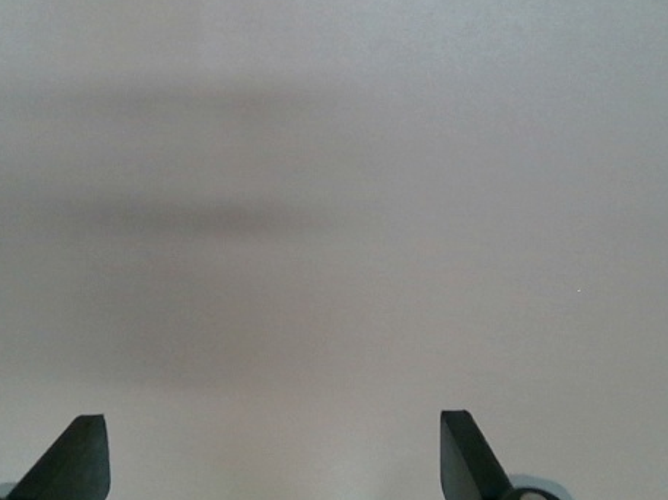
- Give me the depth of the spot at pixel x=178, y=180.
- roughly 52.7 cm
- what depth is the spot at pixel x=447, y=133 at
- roughly 51.1 cm
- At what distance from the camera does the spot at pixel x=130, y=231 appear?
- roughly 54.5 cm
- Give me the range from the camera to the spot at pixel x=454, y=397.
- roughly 60.8 cm
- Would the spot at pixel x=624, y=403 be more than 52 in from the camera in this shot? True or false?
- false
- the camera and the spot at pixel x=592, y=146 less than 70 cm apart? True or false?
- true
